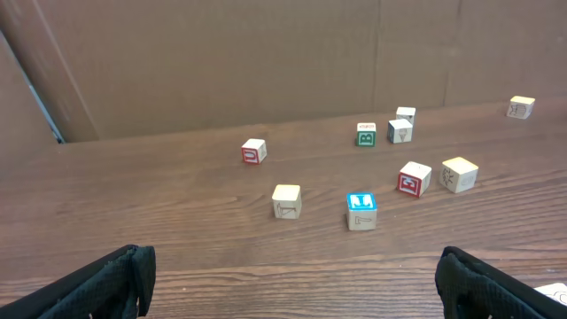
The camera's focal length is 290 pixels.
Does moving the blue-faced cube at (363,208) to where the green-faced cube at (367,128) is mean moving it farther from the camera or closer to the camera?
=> Farther.
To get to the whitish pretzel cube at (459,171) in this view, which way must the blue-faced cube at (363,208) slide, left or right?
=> Right.
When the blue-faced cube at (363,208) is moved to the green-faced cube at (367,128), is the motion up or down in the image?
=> Up.
